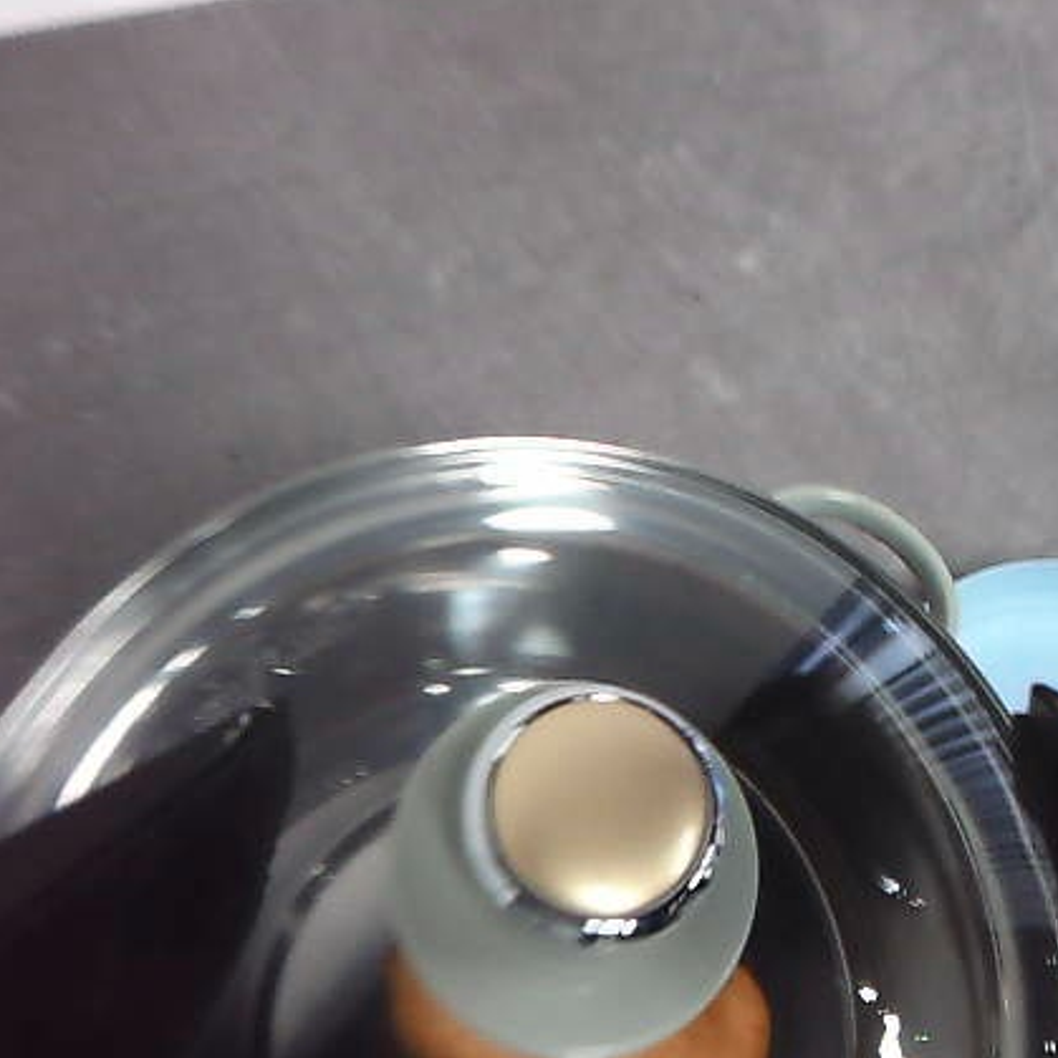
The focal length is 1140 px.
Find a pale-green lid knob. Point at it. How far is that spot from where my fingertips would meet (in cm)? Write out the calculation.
Where the fingertips would meet: at (657, 728), depth ~ 13.3 cm
Pale-green lid knob: at (576, 862), depth ~ 19.5 cm
Forward = object depth - fingertip depth = 19.5 - 13.3 = 6.2 cm
Right of the fingertips ~ -1.4 cm
Down from the fingertips ~ 3.5 cm
Straight-line distance = sqrt(forward**2 + right**2 + down**2) = sqrt(6.2**2 + (-1.4)**2 + 3.5**2) = 7.3 cm
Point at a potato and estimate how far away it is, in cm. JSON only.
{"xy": [700, 1054], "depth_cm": 26.2}
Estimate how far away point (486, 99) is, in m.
0.613
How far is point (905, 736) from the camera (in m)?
0.301
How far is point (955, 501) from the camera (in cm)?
51.5
